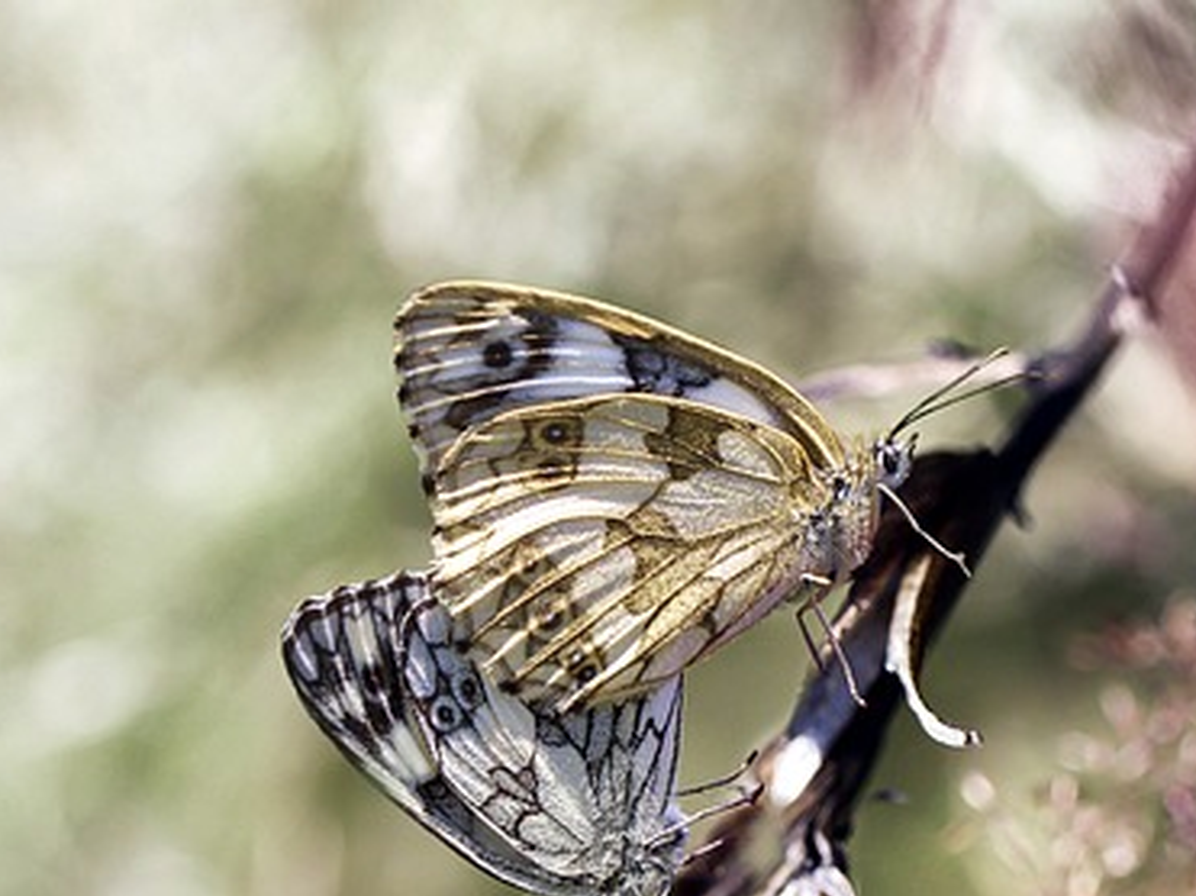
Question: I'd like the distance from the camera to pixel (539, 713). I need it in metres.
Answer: 0.195 metres or so.

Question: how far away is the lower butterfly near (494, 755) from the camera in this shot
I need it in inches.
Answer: About 7.7 inches.

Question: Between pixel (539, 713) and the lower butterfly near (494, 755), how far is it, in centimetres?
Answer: About 0.4 centimetres apart.

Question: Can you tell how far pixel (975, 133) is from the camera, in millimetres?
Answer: I'd say 289 millimetres.

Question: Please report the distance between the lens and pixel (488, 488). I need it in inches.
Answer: Looks like 7.8 inches.

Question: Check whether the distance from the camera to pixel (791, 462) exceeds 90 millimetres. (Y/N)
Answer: Y

